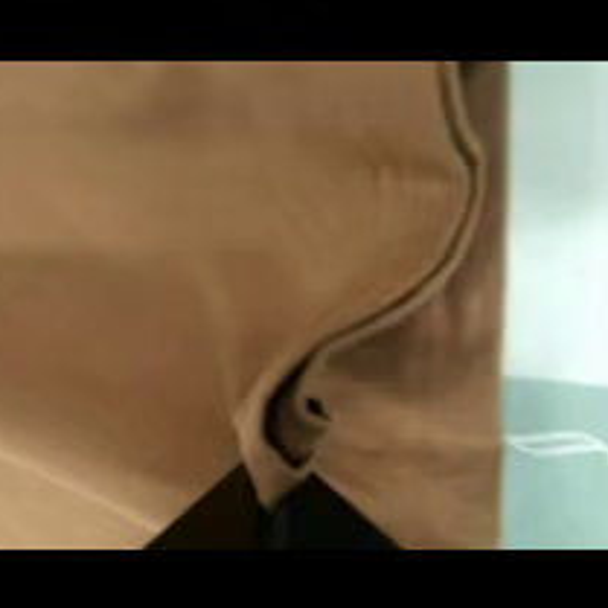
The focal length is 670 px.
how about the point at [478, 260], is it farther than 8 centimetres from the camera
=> yes
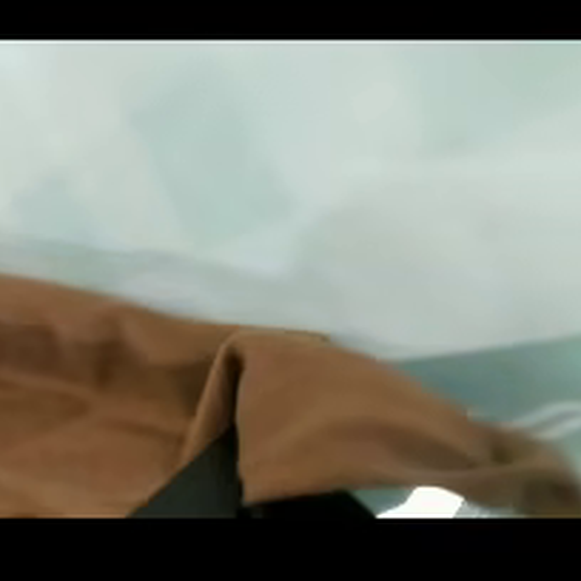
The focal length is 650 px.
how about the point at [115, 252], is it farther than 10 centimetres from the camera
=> yes
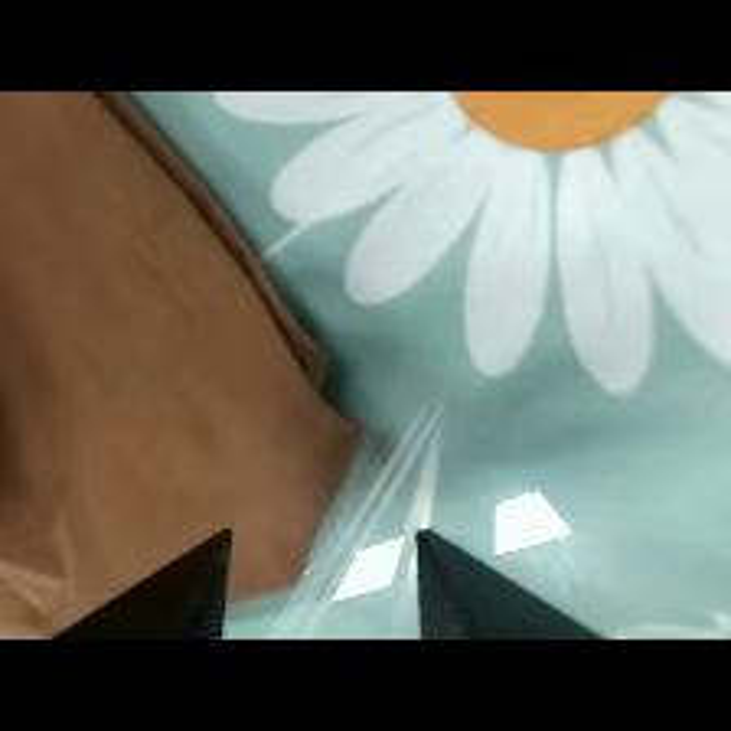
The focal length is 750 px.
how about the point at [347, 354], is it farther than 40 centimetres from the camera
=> no
